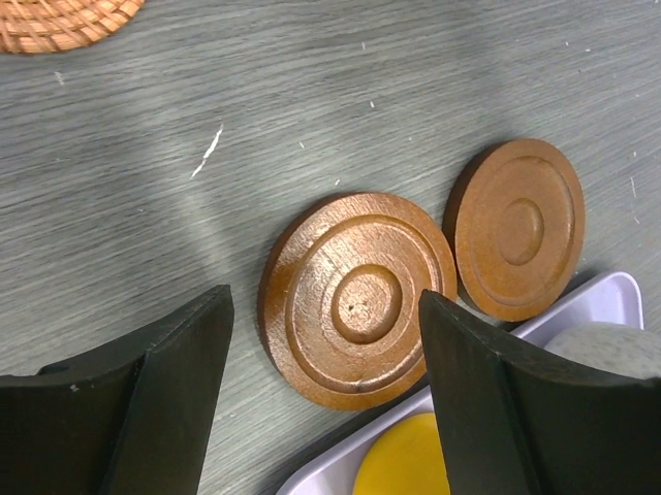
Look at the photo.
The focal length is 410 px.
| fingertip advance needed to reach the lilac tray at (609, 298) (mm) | 81 |
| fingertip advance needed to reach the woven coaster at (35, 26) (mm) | 59 |
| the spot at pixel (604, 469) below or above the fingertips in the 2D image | below |
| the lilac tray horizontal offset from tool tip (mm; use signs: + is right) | +212 |
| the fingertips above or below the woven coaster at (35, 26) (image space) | below |
